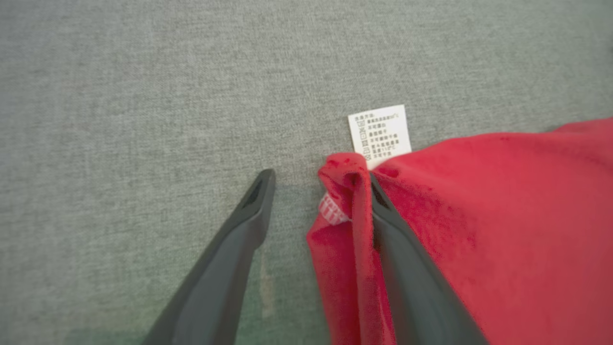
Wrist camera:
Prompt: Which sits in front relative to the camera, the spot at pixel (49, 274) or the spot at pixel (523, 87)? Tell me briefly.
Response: Looks like the spot at pixel (49, 274).

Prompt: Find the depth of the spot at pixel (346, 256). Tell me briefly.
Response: It's about 90 mm away.

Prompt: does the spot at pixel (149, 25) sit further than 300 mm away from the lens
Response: No

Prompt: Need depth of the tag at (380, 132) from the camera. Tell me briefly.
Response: I'd estimate 106 mm.

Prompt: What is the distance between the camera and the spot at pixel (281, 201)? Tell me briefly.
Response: 94 mm from the camera.

